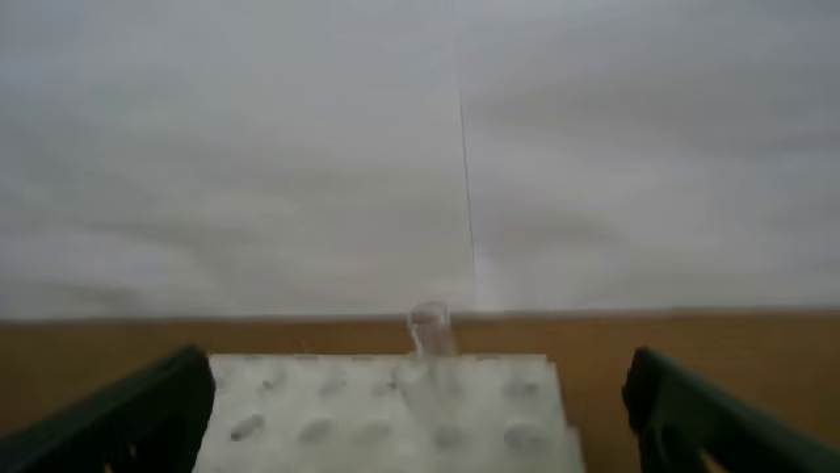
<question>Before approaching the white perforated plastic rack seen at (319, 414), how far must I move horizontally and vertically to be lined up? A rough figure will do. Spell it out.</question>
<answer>Left forty-six millimetres, down eighty-seven millimetres.</answer>
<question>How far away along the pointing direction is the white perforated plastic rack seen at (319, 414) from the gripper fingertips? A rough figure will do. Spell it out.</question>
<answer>Sixty millimetres.</answer>
